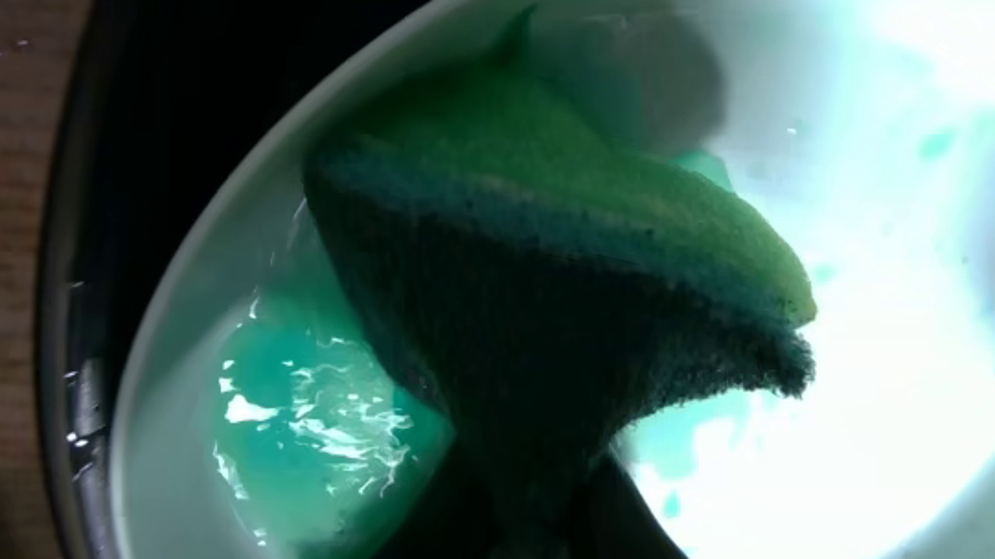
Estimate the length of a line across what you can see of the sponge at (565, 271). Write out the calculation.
Physical span ≈ 5.4 cm
Edges: (437, 70), (653, 410)
Span in pixels = √((653 − 437)² + (410 − 70)²) = 403 px
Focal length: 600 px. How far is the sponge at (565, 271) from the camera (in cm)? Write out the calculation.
Depth = focal length × physical span / span in pixels = 600 × 5.4 / 403 = 8.0 cm
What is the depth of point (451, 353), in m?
0.08
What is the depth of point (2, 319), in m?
0.09
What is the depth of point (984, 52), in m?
0.09
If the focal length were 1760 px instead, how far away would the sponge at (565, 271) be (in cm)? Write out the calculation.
Depth = focal length × physical span / span in pixels = 1760 × 5.4 / 403 = 23.6 cm
